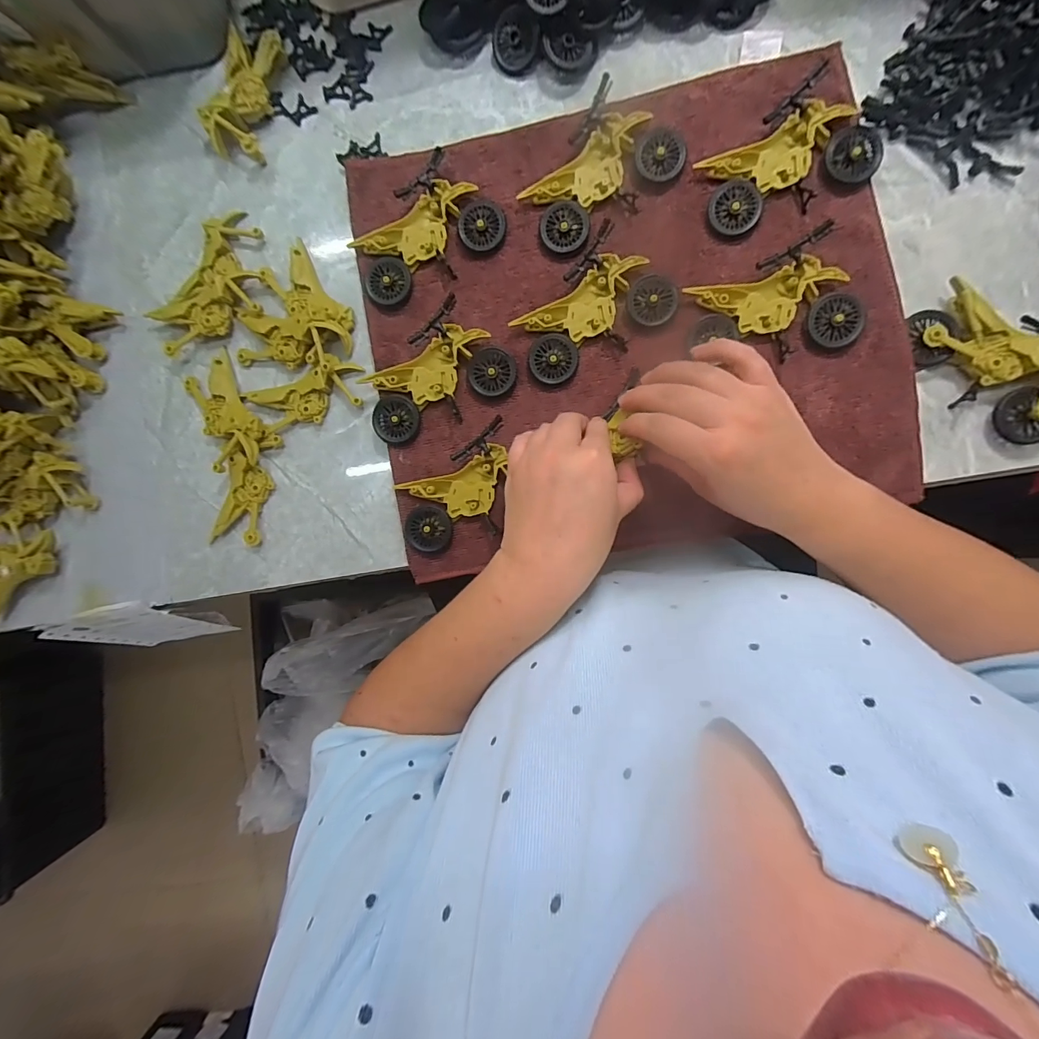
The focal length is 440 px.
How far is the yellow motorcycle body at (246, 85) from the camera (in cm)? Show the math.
Opposite edges: (274, 30), (251, 159)
True size ≈ 10.7 cm
Apparent size = √((274 - 251)² + (159 - 30)²) = 131 px
Depth = focal length · true size / apparent size = 440 · 10.7 / 131 = 35.9 cm
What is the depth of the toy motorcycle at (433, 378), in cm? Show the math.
Opposite edges: (378, 436), (486, 331)
True size ≈ 11.7 cm
Apparent size = √((486 - 378)² + (436 - 331)²) = 151 px
Depth = focal length · true size / apparent size = 440 · 11.7 / 151 = 34.1 cm
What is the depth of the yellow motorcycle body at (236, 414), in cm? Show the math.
Opposite edges: (194, 377), (250, 465)
True size ≈ 8.6 cm
Apparent size = √((250 - 194)² + (465 - 377)²) = 104 px
Depth = focal length · true size / apparent size = 440 · 8.6 / 104 = 36.4 cm
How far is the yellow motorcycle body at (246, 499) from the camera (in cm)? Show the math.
Opposite edges: (237, 452), (216, 541)
True size ≈ 7.7 cm
Apparent size = √((237 - 216)² + (541 - 452)²) = 91 px
Depth = focal length · true size / apparent size = 440 · 7.7 / 91 = 37.2 cm
